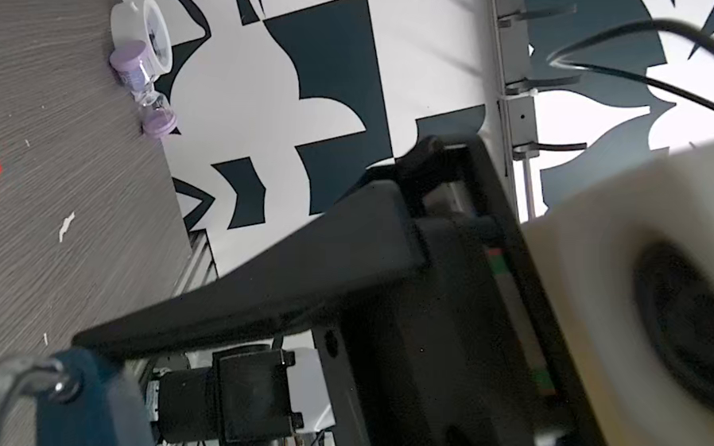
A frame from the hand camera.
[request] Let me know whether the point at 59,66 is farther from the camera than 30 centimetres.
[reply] Yes.
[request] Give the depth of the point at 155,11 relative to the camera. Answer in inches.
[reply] 23.3
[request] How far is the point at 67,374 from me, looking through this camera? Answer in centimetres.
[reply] 8.8
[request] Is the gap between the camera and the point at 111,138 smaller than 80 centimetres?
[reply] Yes.
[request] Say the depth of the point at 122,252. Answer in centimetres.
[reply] 49.2
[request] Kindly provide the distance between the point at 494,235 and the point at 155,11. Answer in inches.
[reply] 23.0
